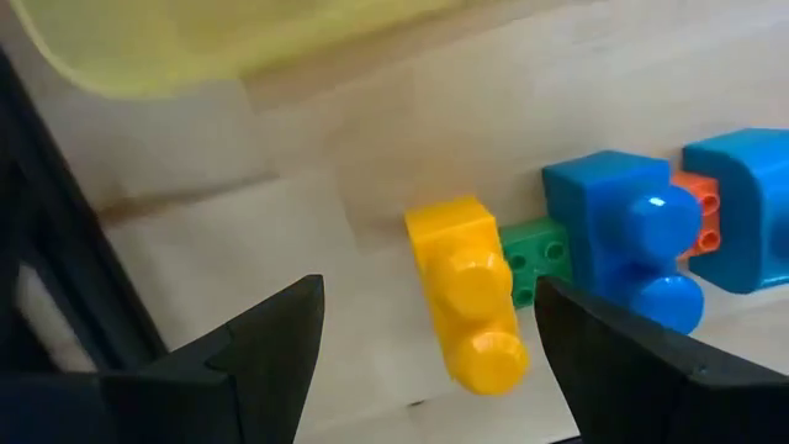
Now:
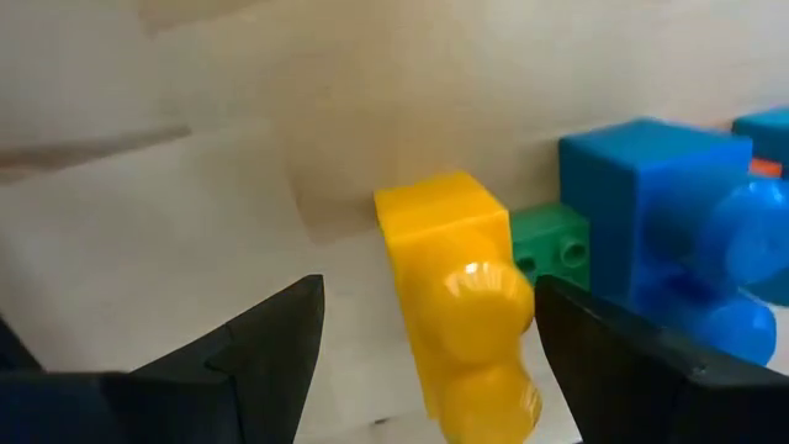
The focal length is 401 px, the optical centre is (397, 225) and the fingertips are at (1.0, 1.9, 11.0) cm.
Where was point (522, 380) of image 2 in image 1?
[510, 334]
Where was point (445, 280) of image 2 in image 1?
[452, 258]
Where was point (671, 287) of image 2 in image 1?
[624, 271]
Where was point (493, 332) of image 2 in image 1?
[488, 294]
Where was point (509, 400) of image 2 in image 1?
[504, 346]
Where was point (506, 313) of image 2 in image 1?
[495, 281]
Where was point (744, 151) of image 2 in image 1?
[663, 167]
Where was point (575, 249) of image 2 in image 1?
[555, 249]
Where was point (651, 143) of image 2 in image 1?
[602, 167]
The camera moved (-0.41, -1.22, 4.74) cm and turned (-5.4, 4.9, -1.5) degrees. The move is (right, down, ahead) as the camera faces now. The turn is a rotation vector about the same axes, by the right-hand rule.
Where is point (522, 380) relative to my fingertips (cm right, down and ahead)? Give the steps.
Same point in image 1: (510, 334)
Lens distortion: small
Without the rotation = (510, 334) rotated by (5.4, -4.9, 1.5) degrees = (470, 295)
Parallax in y = 295 − 380 = -85 px
Pixels from centre = 295 − 225 = 70 px
Depth = (focal length × move down − pixels from centre × move ahead) ÷ parallax = (401 × (-1.22) − 70 × 4.74) ÷ (-85) = (-489.22 − 331.8) ÷ (-85) = -821.02 ÷ (-85) = 9.7 cm
Right of the camera = (x − centre x) × depth ÷ focal length = (522 − 397) × 9.7 ÷ 401 = 3.0 cm
Down from the camera = (y − centre y) × depth ÷ focal length = (380 − 225) × 9.7 ÷ 401 = 3.7 cm
Offset = (right, down, depth) − fingertips = (3.0, 3.7, 9.7) − (1.0, 1.9, 11.0) = (2.0, 1.8, -1.3) cm
Between the fingers? maybe
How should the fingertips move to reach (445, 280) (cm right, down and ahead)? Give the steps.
Same point in image 1: (452, 258)
Lens distortion: small
Without the rotation = (452, 258) rotated by (5.4, -4.9, 1.5) degrees = (417, 221)
Parallax in y = 221 − 280 = -59 px
Pixels from centre = 221 − 225 = -4 px
Depth = (focal length × move down − pixels from centre × move ahead) ÷ parallax = (401 × (-1.22) − (-4) × 4.74) ÷ (-59) = (-489.22 − (-18.96)) ÷ (-59) = -470.26 ÷ (-59) = 8.0 cm
Right of the camera = (x − centre x) × depth ÷ focal length = (445 − 397) × 8.0 ÷ 401 = 1.0 cm
Down from the camera = (y − centre y) × depth ÷ focal length = (280 − 225) × 8.0 ÷ 401 = 1.1 cm
Offset = (right, down, depth) − fingertips = (1.0, 1.1, 8.0) − (1.0, 1.9, 11.0) = (0.0, -0.8, -3.0) cm
Between the fingers? maybe
